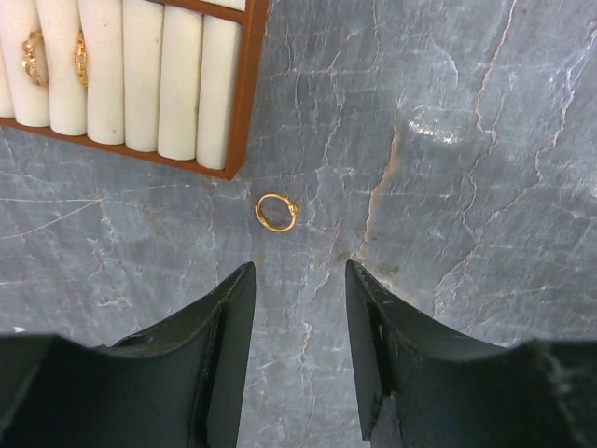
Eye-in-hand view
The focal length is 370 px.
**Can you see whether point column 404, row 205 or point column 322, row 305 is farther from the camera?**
point column 322, row 305

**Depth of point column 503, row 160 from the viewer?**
about 16.1 cm

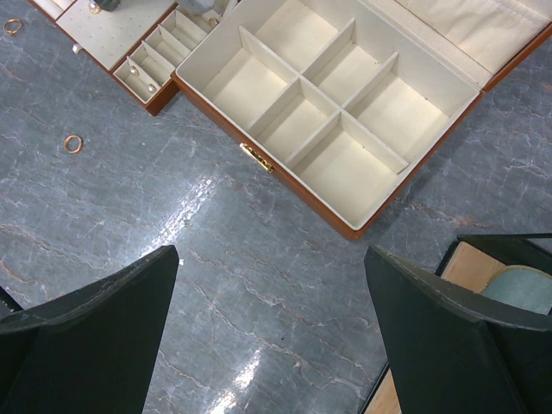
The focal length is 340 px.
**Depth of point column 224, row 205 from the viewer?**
about 35.6 cm

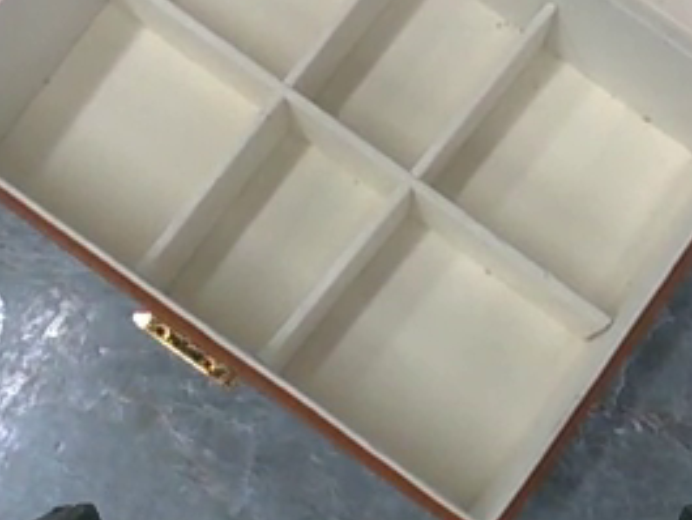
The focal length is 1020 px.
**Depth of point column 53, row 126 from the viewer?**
about 38.7 cm

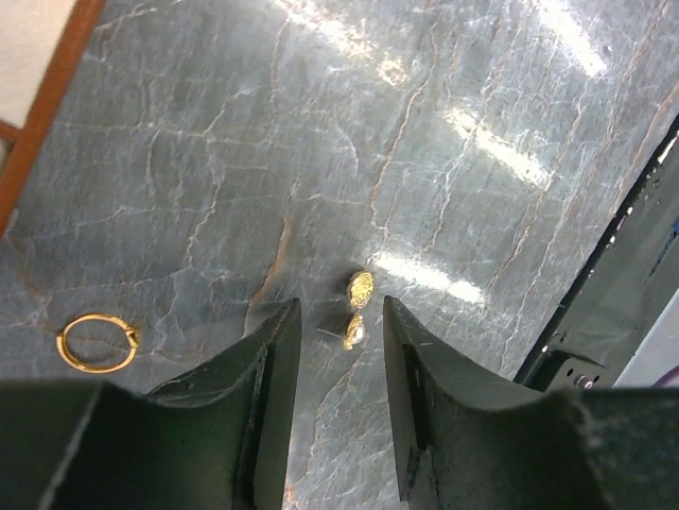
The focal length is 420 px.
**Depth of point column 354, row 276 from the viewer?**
about 16.0 cm

